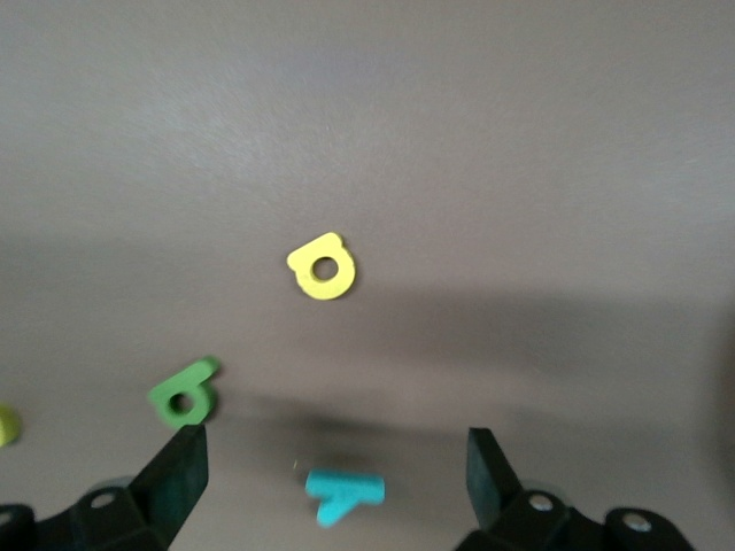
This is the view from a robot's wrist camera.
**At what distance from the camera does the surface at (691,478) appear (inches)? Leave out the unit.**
7.6

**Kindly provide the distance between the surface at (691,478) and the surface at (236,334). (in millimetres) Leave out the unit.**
210

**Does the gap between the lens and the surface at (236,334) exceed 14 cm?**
Yes

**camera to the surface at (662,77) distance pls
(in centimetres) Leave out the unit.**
17.5

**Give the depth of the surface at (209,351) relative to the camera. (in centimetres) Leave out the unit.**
19.8

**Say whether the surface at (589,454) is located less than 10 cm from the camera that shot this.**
No

